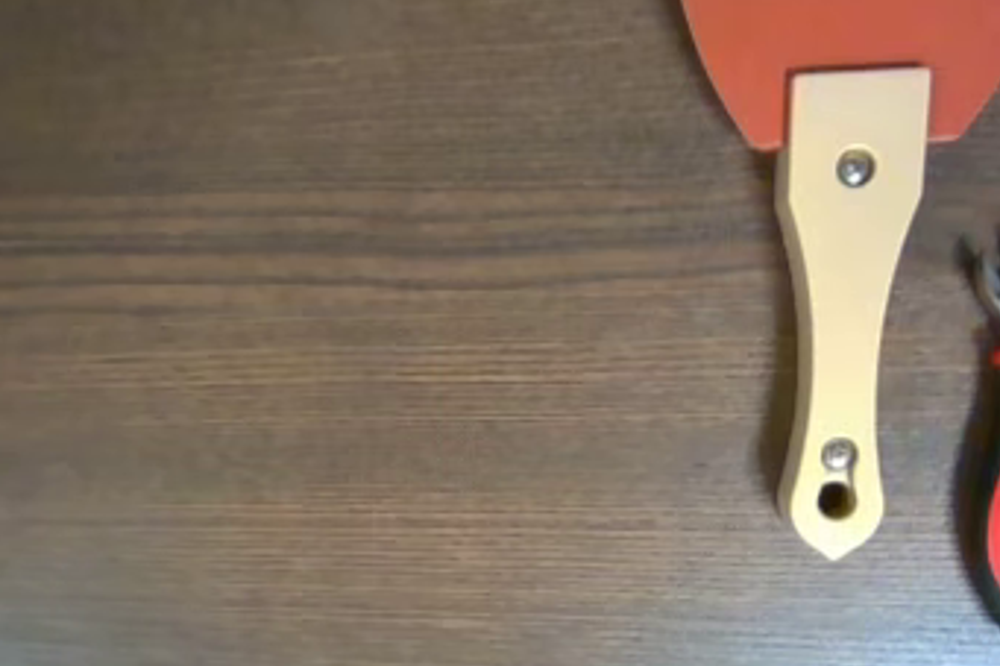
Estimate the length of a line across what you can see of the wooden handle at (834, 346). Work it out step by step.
Real span ≈ 12.6 cm
Endpoints: (816, 545), (859, 72)
Span in pixels = √((859 − 816)² + (545 − 72)²) = 475 px
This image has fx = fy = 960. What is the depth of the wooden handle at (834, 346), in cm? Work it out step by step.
Distance from the camera = focal length × real span ÷ span in pixels = 960 × 12.6 ÷ 475 = 25.5 cm
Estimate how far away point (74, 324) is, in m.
0.308
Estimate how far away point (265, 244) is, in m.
0.294
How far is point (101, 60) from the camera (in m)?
0.295
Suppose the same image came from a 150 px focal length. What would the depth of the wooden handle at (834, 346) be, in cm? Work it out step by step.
Distance from the camera = focal length × real span ÷ span in pixels = 150 × 12.6 ÷ 475 = 4.0 cm
